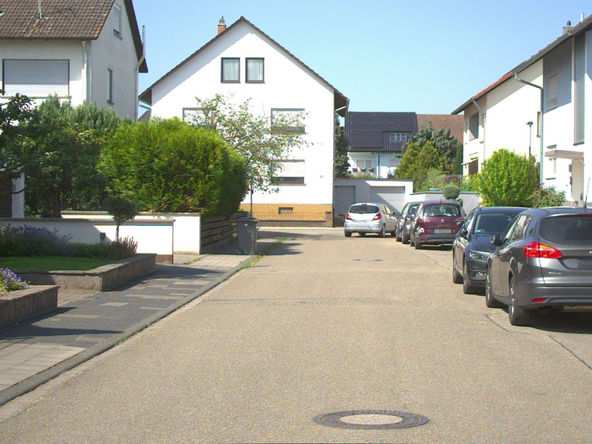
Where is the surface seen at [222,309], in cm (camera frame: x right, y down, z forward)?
(-104, 123, 1786)

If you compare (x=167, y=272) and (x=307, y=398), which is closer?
(x=307, y=398)

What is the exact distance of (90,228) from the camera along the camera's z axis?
95.9ft

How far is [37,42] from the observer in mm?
46408

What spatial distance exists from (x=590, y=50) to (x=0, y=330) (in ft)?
110

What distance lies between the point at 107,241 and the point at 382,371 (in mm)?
18600

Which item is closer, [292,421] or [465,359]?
[292,421]

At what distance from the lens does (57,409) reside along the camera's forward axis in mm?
9503

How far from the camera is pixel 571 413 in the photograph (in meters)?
9.34

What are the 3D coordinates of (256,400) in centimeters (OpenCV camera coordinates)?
(-30, 137, 983)

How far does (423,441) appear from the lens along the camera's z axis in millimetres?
8068

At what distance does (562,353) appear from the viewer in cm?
1313

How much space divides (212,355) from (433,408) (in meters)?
3.78

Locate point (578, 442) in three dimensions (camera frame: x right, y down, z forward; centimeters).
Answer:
(182, 141, 817)

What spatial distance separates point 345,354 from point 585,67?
3393cm

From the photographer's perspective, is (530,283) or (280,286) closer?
(530,283)

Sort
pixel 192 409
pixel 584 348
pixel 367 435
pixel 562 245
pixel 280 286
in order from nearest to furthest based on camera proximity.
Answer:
pixel 367 435 < pixel 192 409 < pixel 584 348 < pixel 562 245 < pixel 280 286

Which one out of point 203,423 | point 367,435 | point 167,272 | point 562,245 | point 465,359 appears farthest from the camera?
point 167,272

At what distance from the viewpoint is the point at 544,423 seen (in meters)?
8.86

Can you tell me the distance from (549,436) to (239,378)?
3.46 m

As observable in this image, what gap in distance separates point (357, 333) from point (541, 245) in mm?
2487

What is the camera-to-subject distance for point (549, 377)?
1122cm

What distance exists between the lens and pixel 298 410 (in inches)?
367
